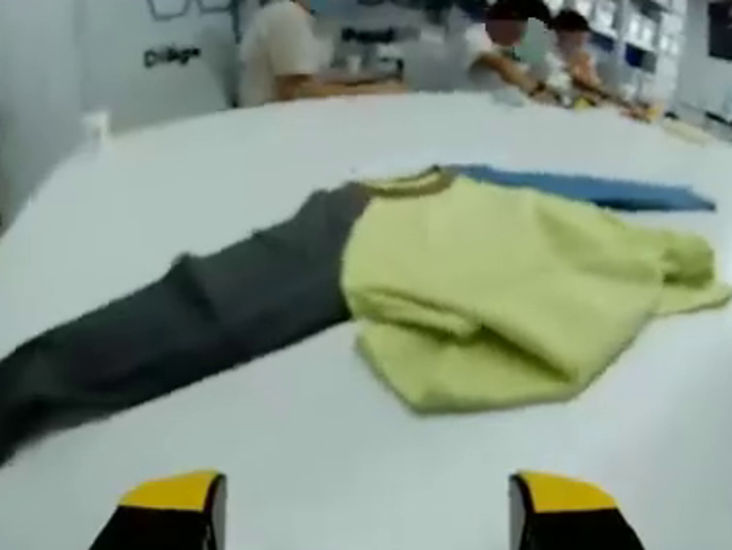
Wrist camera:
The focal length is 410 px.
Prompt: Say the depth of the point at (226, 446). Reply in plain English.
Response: The point at (226, 446) sits 0.184 m from the camera.

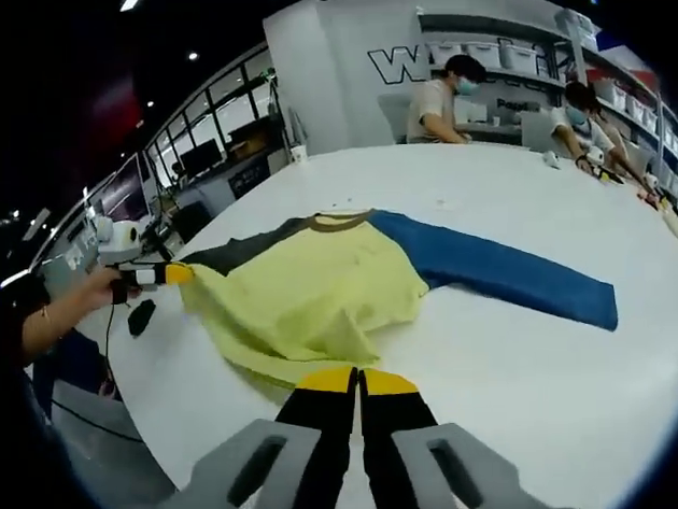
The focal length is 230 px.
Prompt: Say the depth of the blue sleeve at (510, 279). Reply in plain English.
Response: The blue sleeve at (510, 279) sits 0.225 m from the camera.

